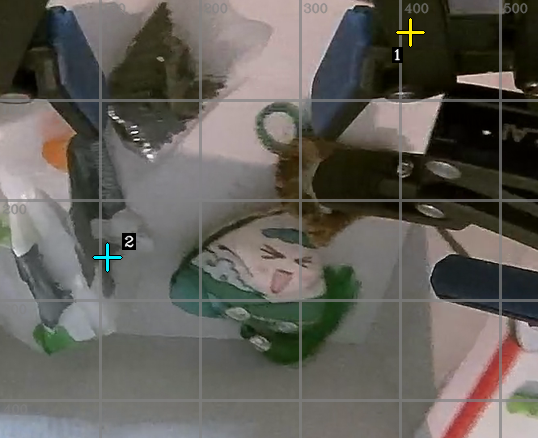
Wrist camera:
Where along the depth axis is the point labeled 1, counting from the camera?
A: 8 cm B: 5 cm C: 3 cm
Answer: A
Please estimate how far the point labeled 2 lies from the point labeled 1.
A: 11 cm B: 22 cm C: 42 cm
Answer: B
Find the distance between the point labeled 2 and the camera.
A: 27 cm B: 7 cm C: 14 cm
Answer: A
